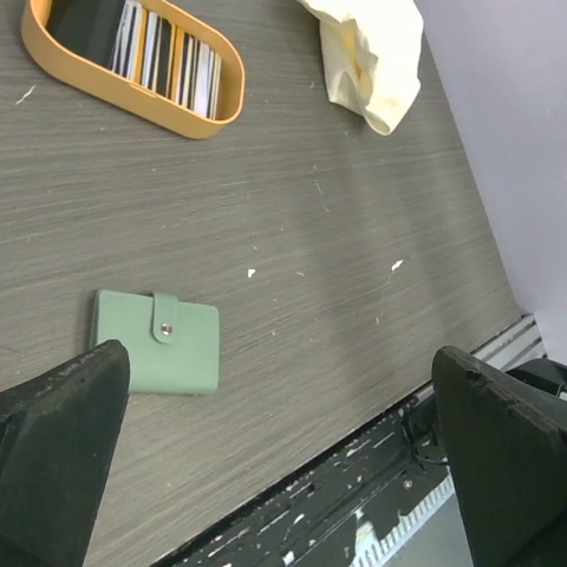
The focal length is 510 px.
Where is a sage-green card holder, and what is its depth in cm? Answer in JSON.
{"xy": [167, 330], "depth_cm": 40.4}
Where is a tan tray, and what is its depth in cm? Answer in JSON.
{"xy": [69, 67], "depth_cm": 39.2}
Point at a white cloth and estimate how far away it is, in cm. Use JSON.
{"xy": [372, 28], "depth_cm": 58.1}
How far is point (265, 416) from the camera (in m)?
0.474
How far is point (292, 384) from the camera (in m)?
0.503
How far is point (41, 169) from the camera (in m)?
0.388
